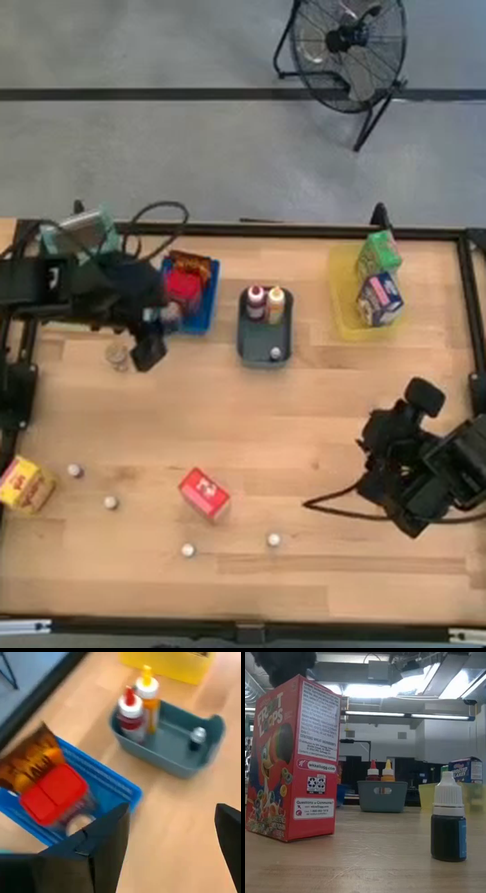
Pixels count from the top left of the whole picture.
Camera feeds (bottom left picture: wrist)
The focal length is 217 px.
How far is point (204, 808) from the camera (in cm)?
32.3
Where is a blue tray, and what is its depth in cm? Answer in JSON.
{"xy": [111, 783], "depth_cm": 29.8}
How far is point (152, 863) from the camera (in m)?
0.291
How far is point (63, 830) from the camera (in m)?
0.264
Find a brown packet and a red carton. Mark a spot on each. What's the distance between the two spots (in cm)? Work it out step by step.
Brown packet: pixel (25, 764), depth ≈ 23.4 cm
Red carton: pixel (55, 792), depth ≈ 23.8 cm
Difference in the image plane ≈ 4.4 cm
Depth difference = 23.8 - 23.4 = 0.4 cm
Total distance = √(difference in the image plane² + depth difference²) = √(4.4² + 0.4²) = 4.4 cm
